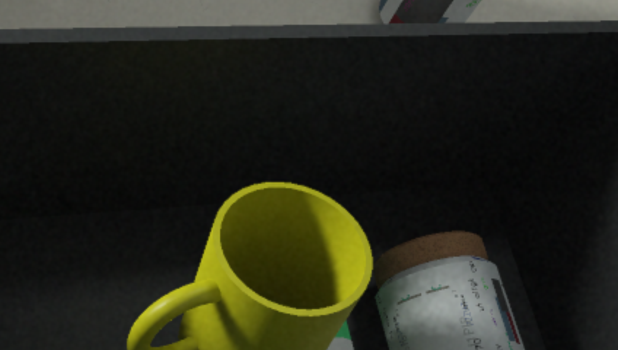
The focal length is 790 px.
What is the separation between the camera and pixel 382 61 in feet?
1.278

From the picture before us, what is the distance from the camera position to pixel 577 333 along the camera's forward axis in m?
0.488

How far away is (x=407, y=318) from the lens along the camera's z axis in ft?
1.426

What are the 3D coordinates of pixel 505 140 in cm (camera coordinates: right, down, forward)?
(11.9, -2.1, 50.6)

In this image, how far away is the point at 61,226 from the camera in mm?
453

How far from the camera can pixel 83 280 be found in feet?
1.447

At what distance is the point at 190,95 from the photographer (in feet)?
1.228

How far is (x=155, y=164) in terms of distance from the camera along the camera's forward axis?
42.7 cm

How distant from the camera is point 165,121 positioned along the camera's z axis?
390mm

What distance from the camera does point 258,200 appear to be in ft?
1.165
